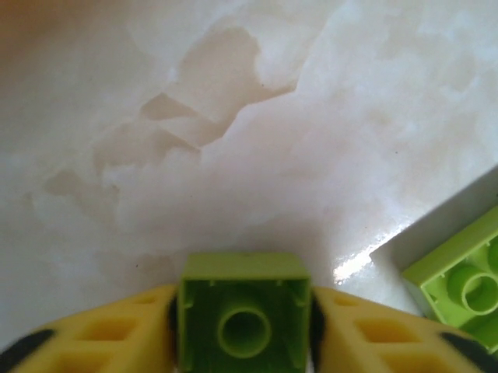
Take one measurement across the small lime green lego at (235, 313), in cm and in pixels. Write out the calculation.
True size ≈ 3.4 cm
Edge pixels: (177, 313), (310, 313)
Size in pixels = 310 - 177 = 133 px
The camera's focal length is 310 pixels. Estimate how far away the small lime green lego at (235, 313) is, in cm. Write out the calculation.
Depth = focal length × true size / size in pixels = 310 × 3.4 / 133 = 7.9 cm
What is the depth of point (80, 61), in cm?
8.8
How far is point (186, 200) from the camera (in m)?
0.093
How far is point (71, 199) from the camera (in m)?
0.091
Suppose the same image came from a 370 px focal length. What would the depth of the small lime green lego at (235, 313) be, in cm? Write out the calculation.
Depth = focal length × true size / size in pixels = 370 × 3.4 / 133 = 9.5 cm
